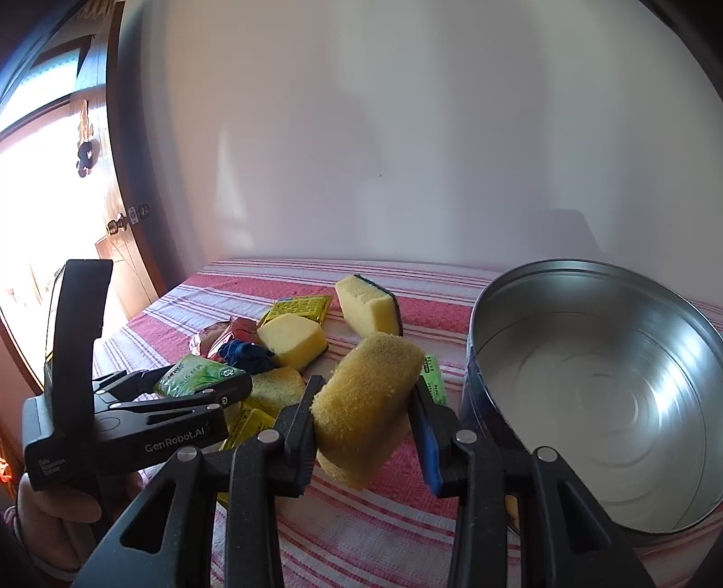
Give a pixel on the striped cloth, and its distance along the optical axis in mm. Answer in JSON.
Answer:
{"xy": [362, 538], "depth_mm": 121}

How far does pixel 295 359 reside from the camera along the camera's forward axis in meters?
0.23

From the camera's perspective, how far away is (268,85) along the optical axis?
34.7cm

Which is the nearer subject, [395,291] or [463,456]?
[463,456]

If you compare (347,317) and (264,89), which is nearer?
(347,317)

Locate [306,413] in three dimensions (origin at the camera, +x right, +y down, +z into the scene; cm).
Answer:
(-2.0, 3.5, 9.0)

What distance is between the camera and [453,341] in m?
0.26

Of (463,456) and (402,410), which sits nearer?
(463,456)

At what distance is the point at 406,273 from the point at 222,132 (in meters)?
0.49

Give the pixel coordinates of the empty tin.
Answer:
[601,389]

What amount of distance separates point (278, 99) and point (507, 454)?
0.53 metres

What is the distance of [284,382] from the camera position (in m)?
0.21

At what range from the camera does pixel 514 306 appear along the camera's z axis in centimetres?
23.3

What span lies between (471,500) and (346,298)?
0.736 ft

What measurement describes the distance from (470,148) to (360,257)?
252 millimetres

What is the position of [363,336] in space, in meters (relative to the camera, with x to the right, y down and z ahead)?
(-0.002, 0.025, 0.270)

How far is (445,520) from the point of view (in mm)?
122

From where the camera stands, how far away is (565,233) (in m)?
0.29

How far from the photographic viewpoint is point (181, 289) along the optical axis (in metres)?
0.52
